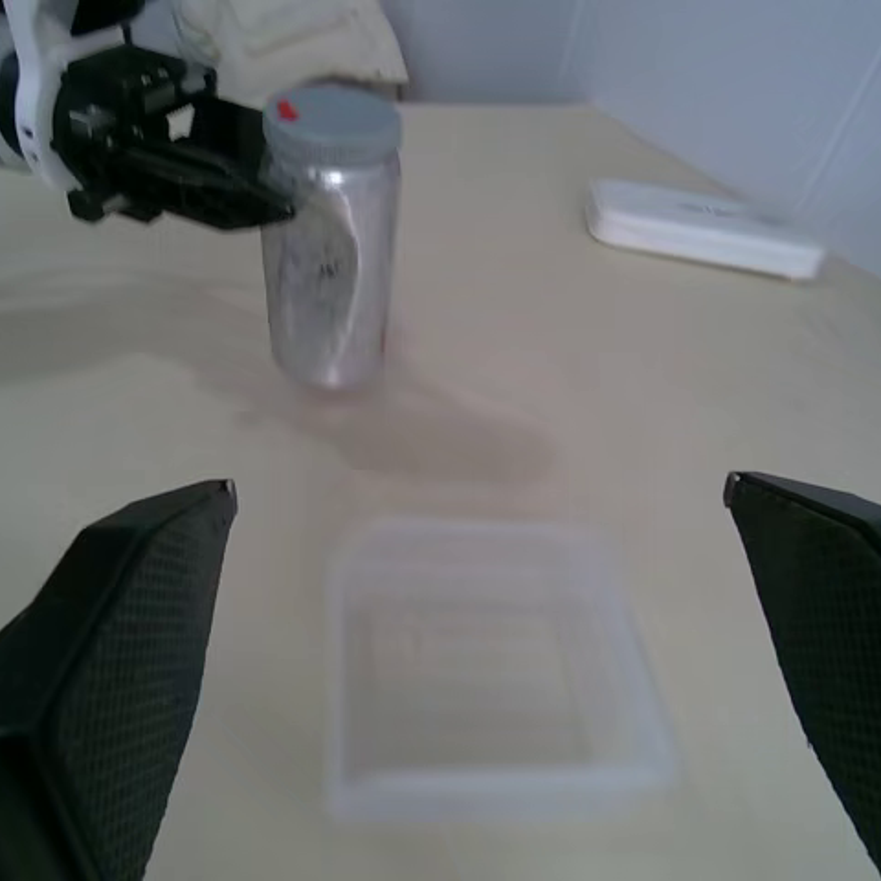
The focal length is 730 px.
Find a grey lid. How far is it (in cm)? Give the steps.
Position in the image: (314, 123)
Endpoints: (265, 124), (401, 124)
Size in the image = 401 - 265 = 136 px
Actual size ~ 5.7 cm
Distance = focal length * actual size / size in the image = 730 * 5.7 / 136 = 30.6 cm
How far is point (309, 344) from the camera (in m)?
0.368
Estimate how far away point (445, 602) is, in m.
0.318
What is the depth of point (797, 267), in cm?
63.8
